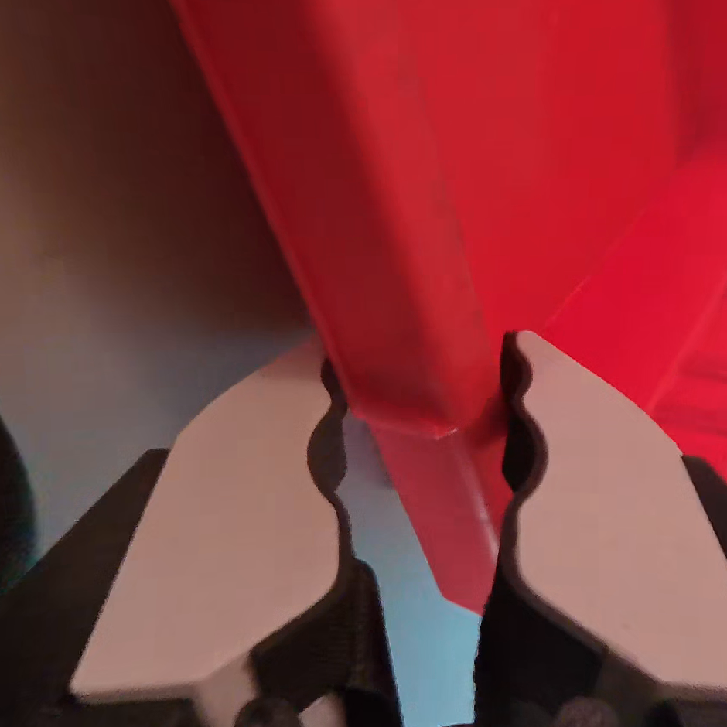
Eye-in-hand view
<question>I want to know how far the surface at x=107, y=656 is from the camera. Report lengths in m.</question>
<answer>I'd estimate 0.067m.</answer>
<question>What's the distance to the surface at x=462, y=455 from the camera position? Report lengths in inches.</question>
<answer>It's about 4.6in away.</answer>
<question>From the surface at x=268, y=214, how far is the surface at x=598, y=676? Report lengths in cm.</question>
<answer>~8.0cm</answer>
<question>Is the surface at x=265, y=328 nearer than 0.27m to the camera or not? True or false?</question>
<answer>true</answer>
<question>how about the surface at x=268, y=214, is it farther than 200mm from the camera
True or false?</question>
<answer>false</answer>
